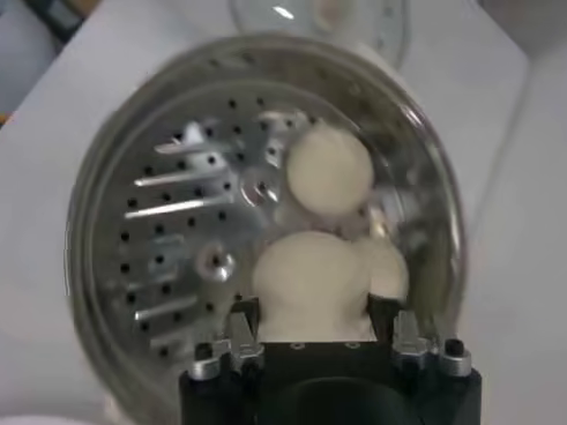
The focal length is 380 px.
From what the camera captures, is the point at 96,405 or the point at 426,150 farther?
the point at 96,405

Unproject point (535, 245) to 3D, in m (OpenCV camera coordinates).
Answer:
(0.347, 0.045, 0.508)

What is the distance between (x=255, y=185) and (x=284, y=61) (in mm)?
104

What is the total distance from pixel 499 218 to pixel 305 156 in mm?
414

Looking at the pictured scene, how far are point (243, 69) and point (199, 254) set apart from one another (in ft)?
0.51

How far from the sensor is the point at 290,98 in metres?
0.34

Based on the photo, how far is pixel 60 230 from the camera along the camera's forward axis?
40.3cm

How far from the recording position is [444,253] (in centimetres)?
33.8

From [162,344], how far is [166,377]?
2.4 cm

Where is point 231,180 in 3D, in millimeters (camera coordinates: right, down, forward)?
(-44, -27, 325)

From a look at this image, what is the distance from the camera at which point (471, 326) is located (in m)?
0.53

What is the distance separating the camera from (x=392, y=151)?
35.2 centimetres

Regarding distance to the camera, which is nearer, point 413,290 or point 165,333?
point 165,333

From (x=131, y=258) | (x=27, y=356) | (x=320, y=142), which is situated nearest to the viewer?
(x=131, y=258)

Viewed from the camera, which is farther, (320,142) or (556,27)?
(556,27)

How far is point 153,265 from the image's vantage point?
29.4 centimetres

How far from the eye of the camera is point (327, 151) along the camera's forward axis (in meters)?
0.33

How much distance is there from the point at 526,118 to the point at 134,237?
26.35 inches

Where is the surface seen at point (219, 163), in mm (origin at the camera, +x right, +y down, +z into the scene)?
(-53, -41, 323)

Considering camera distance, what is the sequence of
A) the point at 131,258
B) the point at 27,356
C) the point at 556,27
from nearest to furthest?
the point at 131,258 → the point at 27,356 → the point at 556,27

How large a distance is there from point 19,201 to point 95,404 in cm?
22.3

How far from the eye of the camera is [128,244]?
0.29m

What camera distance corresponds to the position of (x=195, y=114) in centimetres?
31.7
